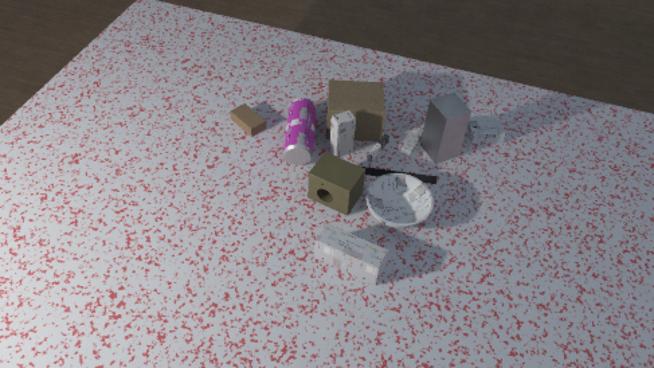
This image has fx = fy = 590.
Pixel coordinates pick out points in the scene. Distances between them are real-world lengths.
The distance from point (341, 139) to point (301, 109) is 4 in.
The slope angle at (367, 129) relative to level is 90 degrees.
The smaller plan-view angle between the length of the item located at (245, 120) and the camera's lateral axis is 47 degrees.
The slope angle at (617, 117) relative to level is 0 degrees.
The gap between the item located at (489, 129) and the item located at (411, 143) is 4 in.
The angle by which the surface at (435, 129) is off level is 90 degrees.
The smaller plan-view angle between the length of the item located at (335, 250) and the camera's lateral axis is 27 degrees.
